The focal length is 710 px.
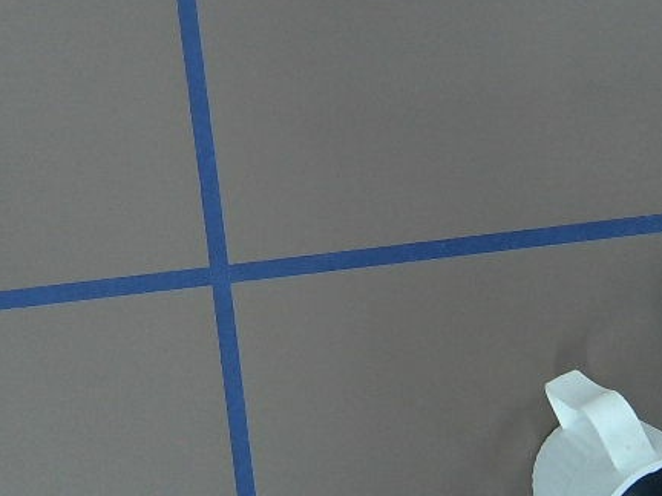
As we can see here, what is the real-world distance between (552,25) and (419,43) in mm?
72

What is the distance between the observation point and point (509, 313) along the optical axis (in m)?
0.383

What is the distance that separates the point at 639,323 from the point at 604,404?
99mm

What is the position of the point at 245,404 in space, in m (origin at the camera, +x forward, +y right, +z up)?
(0.383, -0.046, -0.084)

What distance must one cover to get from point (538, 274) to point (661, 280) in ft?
0.219

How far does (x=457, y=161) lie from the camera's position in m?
0.381

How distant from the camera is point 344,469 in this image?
1.258ft

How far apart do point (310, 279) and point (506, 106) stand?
0.140 meters

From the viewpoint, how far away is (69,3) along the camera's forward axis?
0.378 metres

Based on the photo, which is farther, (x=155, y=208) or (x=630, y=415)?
(x=155, y=208)

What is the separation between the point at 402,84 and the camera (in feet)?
1.248

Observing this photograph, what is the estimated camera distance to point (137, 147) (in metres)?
0.380

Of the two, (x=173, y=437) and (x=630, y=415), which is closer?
(x=630, y=415)

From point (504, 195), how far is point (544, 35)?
88 millimetres

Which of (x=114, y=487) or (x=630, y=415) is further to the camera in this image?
(x=114, y=487)

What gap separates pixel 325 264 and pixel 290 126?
0.076 metres

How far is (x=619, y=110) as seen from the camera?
1.251 ft

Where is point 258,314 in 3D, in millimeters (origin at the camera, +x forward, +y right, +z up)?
(382, -39, -36)

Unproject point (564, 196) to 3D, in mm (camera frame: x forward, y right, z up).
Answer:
(382, 126, 28)

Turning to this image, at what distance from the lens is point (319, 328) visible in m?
0.382

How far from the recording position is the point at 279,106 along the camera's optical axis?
380 mm
